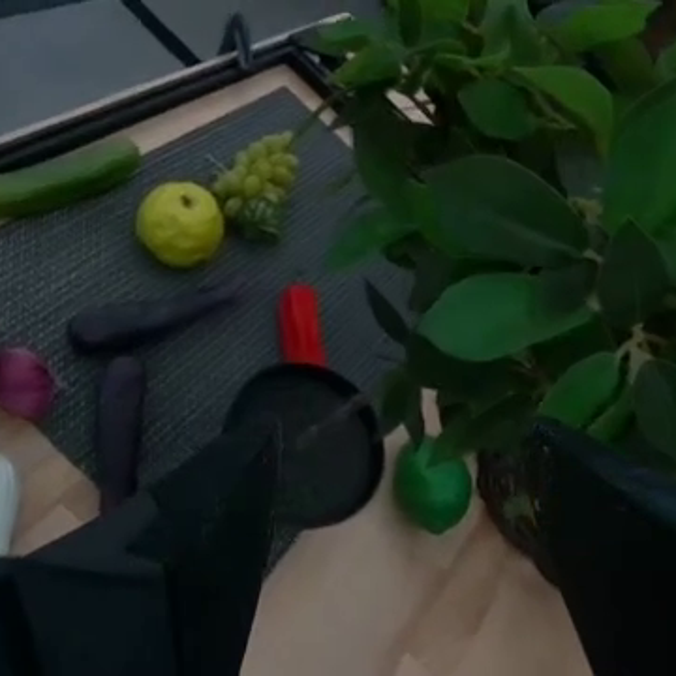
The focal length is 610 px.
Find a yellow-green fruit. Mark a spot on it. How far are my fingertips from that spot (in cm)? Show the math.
Where the fingertips would meet: pixel (411, 450), depth ≈ 11.0 cm
Yellow-green fruit: pixel (181, 222), depth ≈ 51.9 cm
Forward = object depth - fingertip depth = 51.9 - 11.0 = 40.9 cm
Right of the fingertips ≈ -15.9 cm
Down from the fingertips ≈ -12.3 cm
Total distance = sqrt(forward^2 + right^2 + down^2) = sqrt(40.9^2 + (-15.9)^2 + (-12.3)^2) = 45.6 cm
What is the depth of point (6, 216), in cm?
50.4
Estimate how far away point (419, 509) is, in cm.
51.5
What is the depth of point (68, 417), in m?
0.46
